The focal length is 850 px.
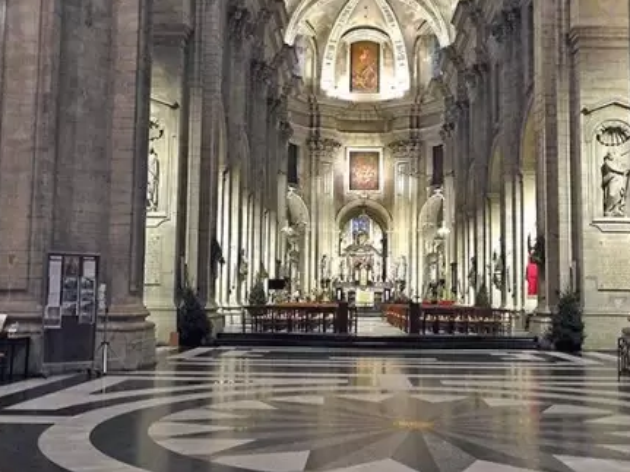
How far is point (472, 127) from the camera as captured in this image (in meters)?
39.2

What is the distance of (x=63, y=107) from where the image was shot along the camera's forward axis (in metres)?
13.9

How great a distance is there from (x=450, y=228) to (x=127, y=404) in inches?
1503

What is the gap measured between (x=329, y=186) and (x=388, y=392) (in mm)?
46974

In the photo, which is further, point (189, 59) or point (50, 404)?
point (189, 59)

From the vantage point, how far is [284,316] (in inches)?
1101

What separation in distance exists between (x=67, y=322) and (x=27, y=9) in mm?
4982

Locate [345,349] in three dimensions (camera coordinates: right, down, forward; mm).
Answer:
(778, 2854, 21565)

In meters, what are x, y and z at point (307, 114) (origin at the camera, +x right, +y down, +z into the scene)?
(-0.49, -8.26, 57.70)

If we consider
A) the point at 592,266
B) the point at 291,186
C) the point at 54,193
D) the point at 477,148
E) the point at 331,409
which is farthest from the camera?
the point at 291,186

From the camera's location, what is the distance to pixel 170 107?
70.5ft

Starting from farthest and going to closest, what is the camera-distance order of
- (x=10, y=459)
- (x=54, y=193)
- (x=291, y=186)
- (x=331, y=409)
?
(x=291, y=186) → (x=54, y=193) → (x=331, y=409) → (x=10, y=459)

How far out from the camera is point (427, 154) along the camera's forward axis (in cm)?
5700

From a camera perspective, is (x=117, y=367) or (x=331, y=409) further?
(x=117, y=367)

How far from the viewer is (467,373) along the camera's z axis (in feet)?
49.1

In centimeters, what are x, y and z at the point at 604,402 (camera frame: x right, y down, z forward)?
(370, 213, 1091)

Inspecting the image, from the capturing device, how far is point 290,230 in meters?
54.3

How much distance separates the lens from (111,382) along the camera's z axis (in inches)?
496

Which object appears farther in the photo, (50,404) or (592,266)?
(592,266)

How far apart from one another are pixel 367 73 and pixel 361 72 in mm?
431

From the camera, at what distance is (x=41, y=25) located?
13446 millimetres

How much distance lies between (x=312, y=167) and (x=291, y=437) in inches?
1960

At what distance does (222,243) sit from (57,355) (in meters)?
14.0
